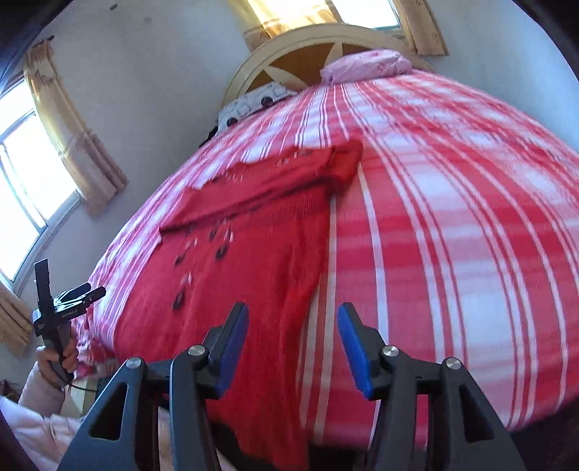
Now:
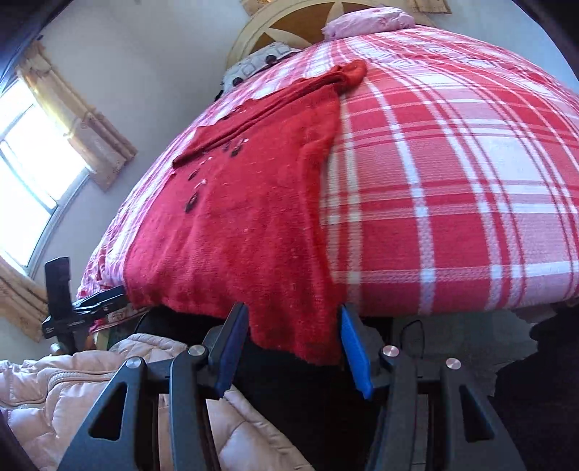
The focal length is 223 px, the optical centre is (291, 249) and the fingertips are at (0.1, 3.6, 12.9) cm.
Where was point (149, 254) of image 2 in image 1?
[141, 342]
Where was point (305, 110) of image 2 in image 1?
[293, 222]
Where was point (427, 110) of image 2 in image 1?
[419, 252]
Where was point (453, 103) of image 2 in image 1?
[448, 239]
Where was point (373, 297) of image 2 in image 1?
[334, 436]
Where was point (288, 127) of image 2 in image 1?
[275, 243]
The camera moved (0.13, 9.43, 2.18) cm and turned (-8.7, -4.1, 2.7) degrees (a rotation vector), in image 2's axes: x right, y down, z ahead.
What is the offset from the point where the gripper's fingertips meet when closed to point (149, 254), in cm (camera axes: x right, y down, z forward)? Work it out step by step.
Match in image 1: (141, 342)
Lens distortion: too large to triangulate
Estimated depth ≈ 25.2 cm
Right of the camera ≈ -18.8 cm
Down from the camera ≈ 0.7 cm
Offset = (right, down, depth) − fingertips = (-18.8, 0.7, 25.2) − (0.1, 3.6, 12.9) = (-18.9, -2.9, 12.3) cm
Between the fingers? no
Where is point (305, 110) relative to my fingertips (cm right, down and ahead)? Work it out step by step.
Match in image 1: (293, 222)
Lens distortion: too large to triangulate
Estimated depth ≈ 23.0 cm
Right of the camera ≈ 1.6 cm
Down from the camera ≈ -16.8 cm
Offset = (right, down, depth) − fingertips = (1.6, -16.8, 23.0) − (0.1, 3.6, 12.9) = (1.5, -20.4, 10.1) cm
Between the fingers? no
